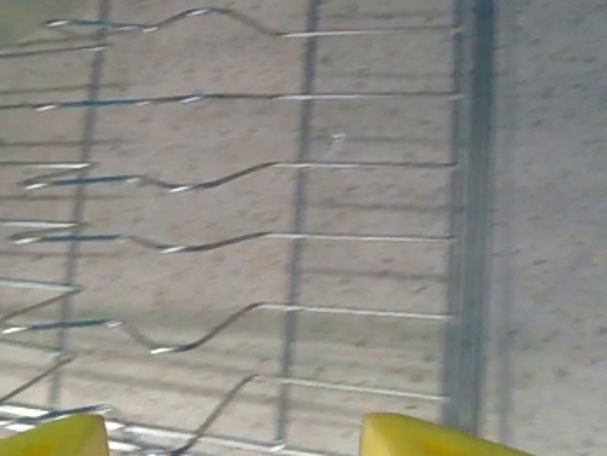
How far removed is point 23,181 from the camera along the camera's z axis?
0.358 meters

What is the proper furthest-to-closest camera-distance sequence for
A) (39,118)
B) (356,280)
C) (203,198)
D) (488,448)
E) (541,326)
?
(39,118) > (203,198) > (356,280) > (541,326) > (488,448)

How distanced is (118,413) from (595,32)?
27.5 cm

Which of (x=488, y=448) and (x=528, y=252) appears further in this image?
(x=528, y=252)

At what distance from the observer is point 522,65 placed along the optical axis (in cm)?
30.4

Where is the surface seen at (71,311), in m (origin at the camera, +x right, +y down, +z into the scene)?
(-0.118, 0.043, 0.338)

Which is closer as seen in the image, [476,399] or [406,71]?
[476,399]

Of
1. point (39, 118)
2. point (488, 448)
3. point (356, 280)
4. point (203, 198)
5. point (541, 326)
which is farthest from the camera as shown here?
point (39, 118)

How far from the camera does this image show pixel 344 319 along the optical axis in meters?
0.306

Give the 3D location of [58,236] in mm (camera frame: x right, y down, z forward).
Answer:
(-129, 5, 346)

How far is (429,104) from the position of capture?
1.021 feet

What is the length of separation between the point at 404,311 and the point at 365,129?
0.276ft

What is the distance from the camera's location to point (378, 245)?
1.008ft

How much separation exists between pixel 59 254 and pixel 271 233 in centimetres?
11.6

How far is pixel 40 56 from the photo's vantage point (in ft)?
1.206

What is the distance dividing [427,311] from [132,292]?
0.141 metres

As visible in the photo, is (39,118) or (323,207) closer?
(323,207)

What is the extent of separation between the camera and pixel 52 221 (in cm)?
34.9

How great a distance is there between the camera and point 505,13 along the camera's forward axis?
0.309m

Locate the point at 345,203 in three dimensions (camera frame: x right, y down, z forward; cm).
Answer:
(1.9, -1.1, 31.3)

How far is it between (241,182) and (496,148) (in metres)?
0.116

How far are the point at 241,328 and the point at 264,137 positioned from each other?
0.091m

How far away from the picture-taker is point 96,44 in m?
0.359
